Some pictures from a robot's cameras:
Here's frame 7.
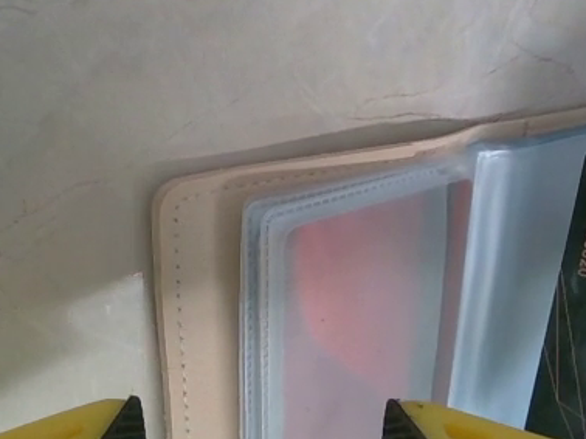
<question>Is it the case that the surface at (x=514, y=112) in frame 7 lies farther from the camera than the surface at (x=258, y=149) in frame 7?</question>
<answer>Yes</answer>
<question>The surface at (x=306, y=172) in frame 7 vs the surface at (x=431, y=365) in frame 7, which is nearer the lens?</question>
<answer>The surface at (x=306, y=172) in frame 7</answer>
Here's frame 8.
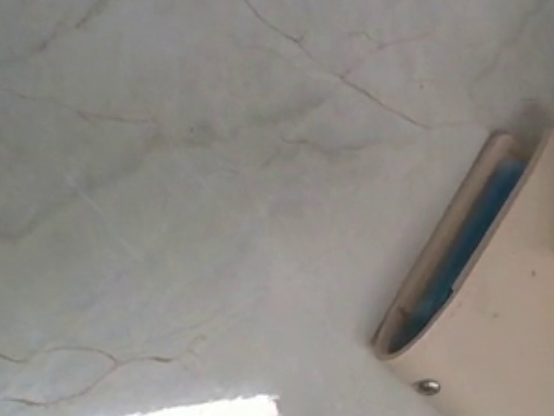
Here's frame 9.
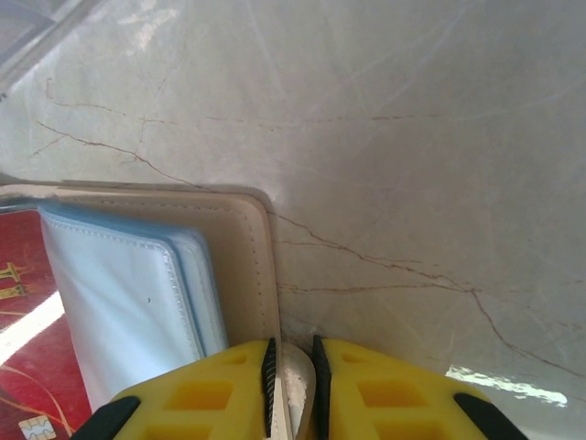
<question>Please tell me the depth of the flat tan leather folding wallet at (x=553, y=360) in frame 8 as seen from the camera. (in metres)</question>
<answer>0.202 metres</answer>
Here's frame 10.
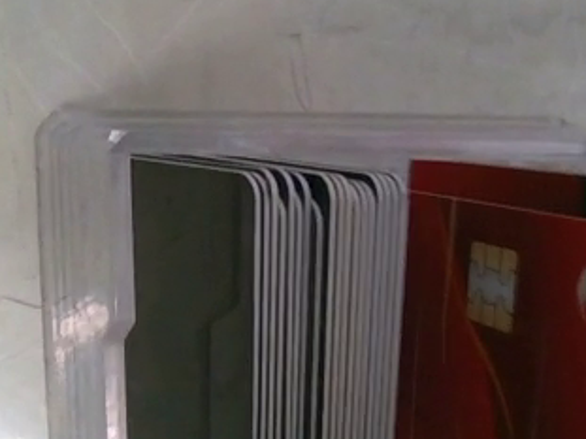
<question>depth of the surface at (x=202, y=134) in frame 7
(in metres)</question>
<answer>0.107 metres</answer>
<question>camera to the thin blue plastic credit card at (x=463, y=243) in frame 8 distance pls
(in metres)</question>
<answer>0.198 metres</answer>
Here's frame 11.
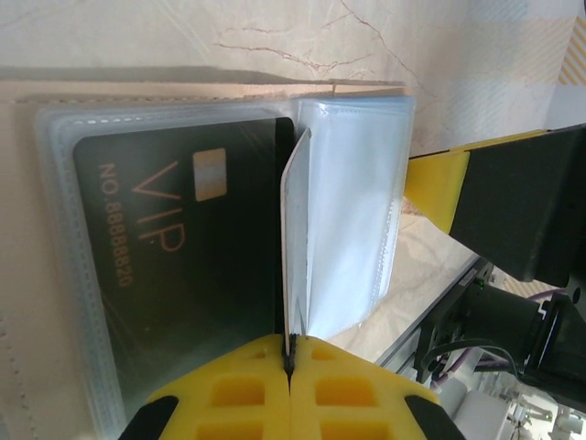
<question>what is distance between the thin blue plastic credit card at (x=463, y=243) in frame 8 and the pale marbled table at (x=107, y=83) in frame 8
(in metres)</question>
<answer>0.105 metres</answer>
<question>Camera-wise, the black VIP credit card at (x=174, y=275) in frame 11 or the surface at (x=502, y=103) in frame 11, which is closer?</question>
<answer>The black VIP credit card at (x=174, y=275) in frame 11</answer>
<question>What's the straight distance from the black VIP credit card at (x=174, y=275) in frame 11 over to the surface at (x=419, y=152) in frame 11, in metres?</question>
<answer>0.152 metres</answer>
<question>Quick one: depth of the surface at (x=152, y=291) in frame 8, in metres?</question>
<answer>0.154 metres</answer>
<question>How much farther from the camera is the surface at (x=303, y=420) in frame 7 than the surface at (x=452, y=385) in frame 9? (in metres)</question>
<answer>0.080 metres</answer>
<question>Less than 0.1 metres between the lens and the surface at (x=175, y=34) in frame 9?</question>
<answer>Yes</answer>
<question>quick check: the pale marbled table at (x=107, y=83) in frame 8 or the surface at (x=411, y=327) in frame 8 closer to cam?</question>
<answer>The pale marbled table at (x=107, y=83) in frame 8</answer>
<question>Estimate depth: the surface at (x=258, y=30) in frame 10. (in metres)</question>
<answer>0.133 metres</answer>
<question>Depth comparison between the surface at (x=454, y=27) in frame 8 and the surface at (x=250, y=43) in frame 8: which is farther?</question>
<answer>The surface at (x=454, y=27) in frame 8</answer>
